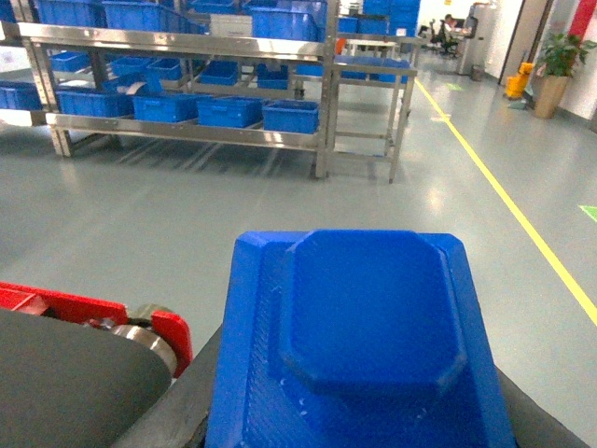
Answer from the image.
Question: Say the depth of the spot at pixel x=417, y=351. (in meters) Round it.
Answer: 0.06 meters

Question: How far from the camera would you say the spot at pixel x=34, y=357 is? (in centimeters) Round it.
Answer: 36 centimeters

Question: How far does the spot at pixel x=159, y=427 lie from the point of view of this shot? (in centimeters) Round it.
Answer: 6 centimeters

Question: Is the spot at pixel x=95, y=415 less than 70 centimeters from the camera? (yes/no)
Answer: Yes

